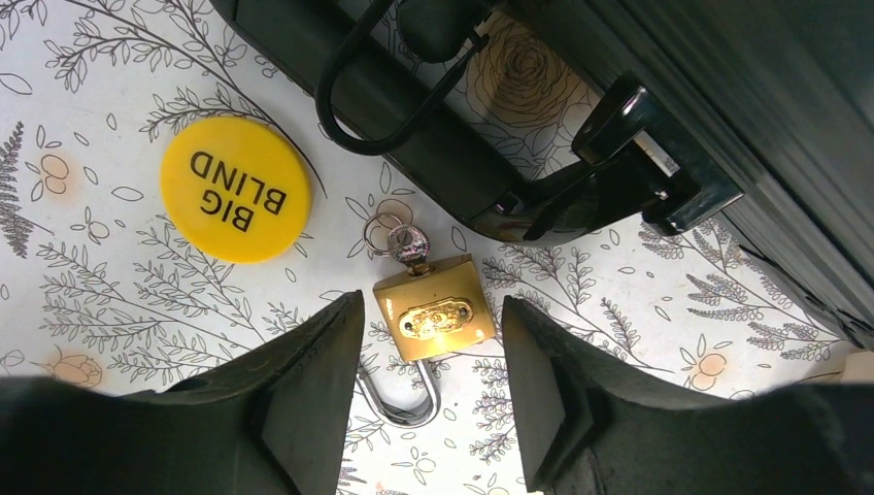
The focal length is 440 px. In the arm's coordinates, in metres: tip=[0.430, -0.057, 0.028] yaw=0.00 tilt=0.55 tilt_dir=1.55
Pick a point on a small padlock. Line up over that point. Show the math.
Small padlock: pixel (435, 309)
Spot straight below the gripper: (432, 303)
Error right in the image ≈ 0.001 m
Error up in the image ≈ -0.002 m
Image right, in the arm's axes = (cos(yaw), sin(yaw)) = (cos(0.00), sin(0.00)) = (1.000, 0.000)
Image up, in the arm's axes = (-sin(yaw), cos(yaw)) = (0.000, 1.000)
Move = error right * image right + error up * image up = 0.001 * (1.000, 0.000) + (-0.002) * (0.000, 1.000) = (0.001, -0.002) m
Goal = tip + move = (0.430, -0.057) + (0.001, -0.002) = (0.431, -0.059) m
Distance to move = sqrt(0.001^2 + (-0.002)^2) = 0.002 m
Lined up to begin with (within 0.02 m)? 0.002 < 0.02, so yes
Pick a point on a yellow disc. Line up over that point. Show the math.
Yellow disc: pixel (235, 180)
Spot straight below the gripper: (432, 303)
Error right in the image ≈ -0.065 m
Error up in the image ≈ 0.041 m
Image right, in the arm's axes = (cos(yaw), sin(yaw)) = (cos(0.00), sin(0.00)) = (1.000, 0.000)
Image up, in the arm's axes = (-sin(yaw), cos(yaw)) = (0.000, 1.000)
Move = error right * image right + error up * image up = -0.065 * (1.000, 0.000) + 0.041 * (0.000, 1.000) = (-0.065, 0.041) m
Goal = tip + move = (0.430, -0.057) + (-0.065, 0.041) = (0.365, -0.016) m
Distance to move = sqrt((-0.065)^2 + 0.041^2) = 0.077 m
Lined up to begin with (within 0.02 m)? 0.077 >= 0.02, so no
